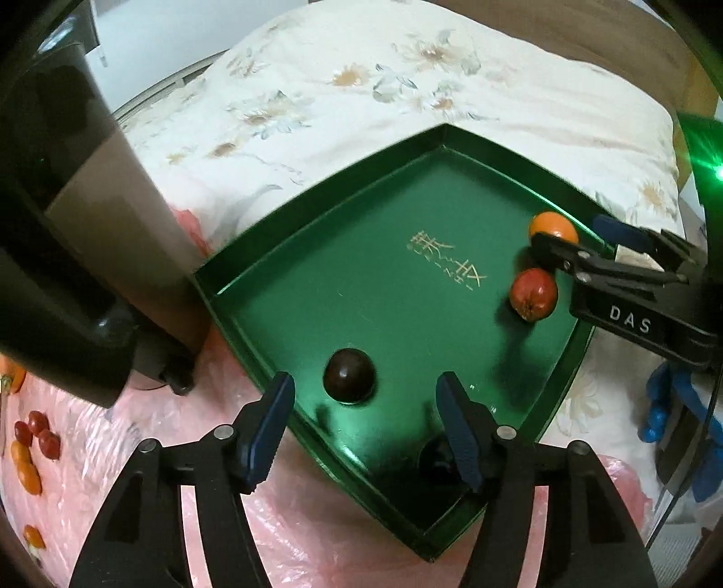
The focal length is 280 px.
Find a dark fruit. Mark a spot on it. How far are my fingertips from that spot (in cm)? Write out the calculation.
Where the fingertips would meet: at (362, 377), depth ≈ 13.1 cm
Dark fruit: at (349, 376), depth ≈ 13.2 cm
Forward = object depth - fingertip depth = 13.2 - 13.1 = 0.1 cm
Right of the fingertips ≈ -0.6 cm
Down from the fingertips ≈ 0.0 cm
Distance = sqrt(forward^2 + right^2 + down^2) = sqrt(0.1^2 + (-0.6)^2 + 0.0^2) = 0.6 cm
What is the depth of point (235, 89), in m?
0.467
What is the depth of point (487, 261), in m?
0.189
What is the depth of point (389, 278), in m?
0.187
